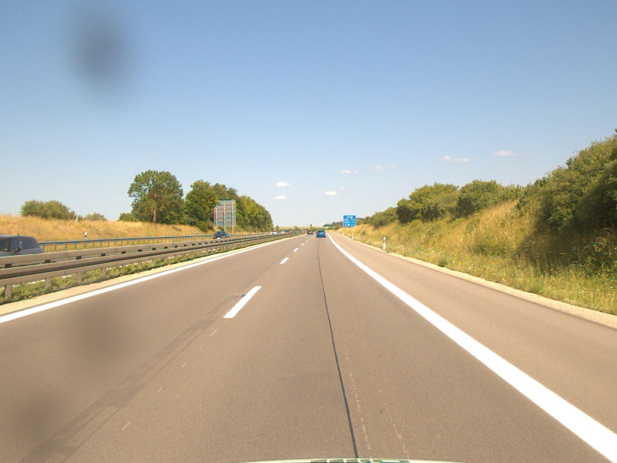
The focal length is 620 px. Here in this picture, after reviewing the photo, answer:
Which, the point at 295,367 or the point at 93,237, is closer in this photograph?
the point at 295,367

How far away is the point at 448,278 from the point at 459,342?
12.0m

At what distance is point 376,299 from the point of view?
14131 mm

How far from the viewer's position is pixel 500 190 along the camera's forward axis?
165 ft

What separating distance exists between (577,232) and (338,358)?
16.3 m

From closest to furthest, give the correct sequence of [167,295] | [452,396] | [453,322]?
[452,396], [453,322], [167,295]

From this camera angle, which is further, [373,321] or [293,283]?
[293,283]

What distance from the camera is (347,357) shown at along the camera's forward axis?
7702 mm

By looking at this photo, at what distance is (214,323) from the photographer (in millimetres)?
10330

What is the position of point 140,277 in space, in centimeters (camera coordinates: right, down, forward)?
(-533, 140, 1992)

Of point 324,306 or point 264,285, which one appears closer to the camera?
point 324,306

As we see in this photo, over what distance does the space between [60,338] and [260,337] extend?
281 cm

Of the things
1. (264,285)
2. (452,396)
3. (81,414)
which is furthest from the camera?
(264,285)

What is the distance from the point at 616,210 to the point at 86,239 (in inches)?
2122

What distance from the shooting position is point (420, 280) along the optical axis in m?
19.5

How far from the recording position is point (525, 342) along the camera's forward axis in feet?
28.7

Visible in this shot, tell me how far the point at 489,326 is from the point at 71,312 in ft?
24.5

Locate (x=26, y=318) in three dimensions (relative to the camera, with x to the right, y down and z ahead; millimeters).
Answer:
(-4768, 1398, 10665)

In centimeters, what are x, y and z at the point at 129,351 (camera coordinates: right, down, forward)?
(-222, 142, 780)

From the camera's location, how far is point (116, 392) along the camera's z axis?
5.90 m

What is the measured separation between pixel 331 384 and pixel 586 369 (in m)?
3.03

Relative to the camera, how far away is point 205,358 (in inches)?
296

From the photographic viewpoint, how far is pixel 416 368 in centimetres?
705
